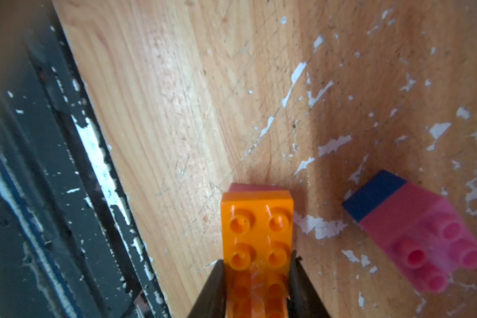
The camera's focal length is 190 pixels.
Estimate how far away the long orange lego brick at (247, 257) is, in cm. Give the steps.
Physical size ≈ 3.1 cm
Edge pixels: (223, 257), (291, 257)
Apparent size = 291 - 223 = 68 px
Depth = focal length × physical size / apparent size = 190 × 3.1 / 68 = 8.7 cm
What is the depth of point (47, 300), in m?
0.128
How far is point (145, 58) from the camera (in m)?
0.095
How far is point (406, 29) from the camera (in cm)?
9.4
